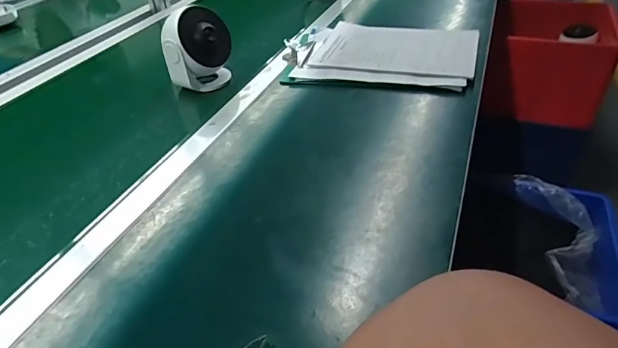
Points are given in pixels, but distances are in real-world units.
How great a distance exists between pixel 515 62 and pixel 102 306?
4.460 ft

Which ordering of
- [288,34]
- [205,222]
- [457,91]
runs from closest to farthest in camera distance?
[205,222], [457,91], [288,34]

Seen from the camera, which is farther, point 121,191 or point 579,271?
point 579,271

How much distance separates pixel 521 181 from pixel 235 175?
92.7 cm

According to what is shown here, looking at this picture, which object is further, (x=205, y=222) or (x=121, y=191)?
(x=121, y=191)

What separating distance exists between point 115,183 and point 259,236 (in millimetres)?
222

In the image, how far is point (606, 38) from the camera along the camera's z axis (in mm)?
1378

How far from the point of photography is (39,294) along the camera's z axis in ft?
1.387

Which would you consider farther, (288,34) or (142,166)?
(288,34)

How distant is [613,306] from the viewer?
92.3 centimetres

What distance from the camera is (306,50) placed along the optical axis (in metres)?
0.823

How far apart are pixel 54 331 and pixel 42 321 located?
20mm

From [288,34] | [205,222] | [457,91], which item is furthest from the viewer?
[288,34]

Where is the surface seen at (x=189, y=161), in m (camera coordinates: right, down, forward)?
(-0.163, -0.017, 0.575)

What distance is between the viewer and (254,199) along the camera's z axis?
20.24 inches

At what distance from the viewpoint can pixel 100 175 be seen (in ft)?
1.857

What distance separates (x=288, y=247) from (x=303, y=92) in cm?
33.2

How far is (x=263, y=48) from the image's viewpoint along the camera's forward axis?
34.37 inches

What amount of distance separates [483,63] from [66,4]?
1738 mm

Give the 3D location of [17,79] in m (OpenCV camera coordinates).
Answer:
(-0.571, -0.186, 0.829)

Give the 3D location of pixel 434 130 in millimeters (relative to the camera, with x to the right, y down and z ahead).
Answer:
(181, -63, 611)

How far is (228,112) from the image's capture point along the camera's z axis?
68.4cm

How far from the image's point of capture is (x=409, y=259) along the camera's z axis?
432 mm
